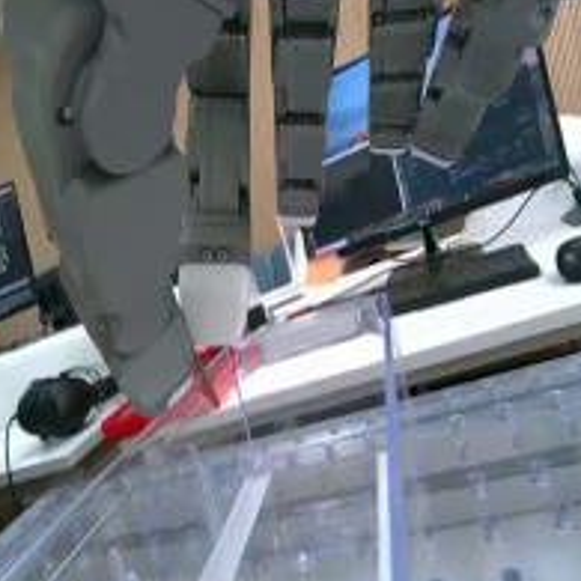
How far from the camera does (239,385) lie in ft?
0.860

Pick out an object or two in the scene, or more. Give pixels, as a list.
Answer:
- clear container [391, 454]

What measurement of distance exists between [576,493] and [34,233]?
3358 millimetres

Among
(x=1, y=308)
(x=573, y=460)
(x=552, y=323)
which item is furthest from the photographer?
(x=1, y=308)

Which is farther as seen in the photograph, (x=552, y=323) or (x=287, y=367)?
(x=552, y=323)

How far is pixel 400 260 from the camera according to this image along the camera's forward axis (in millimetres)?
1070

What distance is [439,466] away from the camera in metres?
0.207

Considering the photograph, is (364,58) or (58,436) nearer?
(58,436)

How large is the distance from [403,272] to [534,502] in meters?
0.779

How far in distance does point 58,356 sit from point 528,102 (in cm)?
109.0

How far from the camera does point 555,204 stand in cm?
95.8

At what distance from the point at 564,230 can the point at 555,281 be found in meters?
0.301

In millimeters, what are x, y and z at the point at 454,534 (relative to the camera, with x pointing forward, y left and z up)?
(166, -65, -73)

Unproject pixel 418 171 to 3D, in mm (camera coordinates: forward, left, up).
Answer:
(879, -275, 193)

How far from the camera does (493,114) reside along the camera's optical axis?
81.9 cm

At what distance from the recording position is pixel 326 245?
0.961m

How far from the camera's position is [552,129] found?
782 millimetres

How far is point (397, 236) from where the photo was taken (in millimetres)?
903
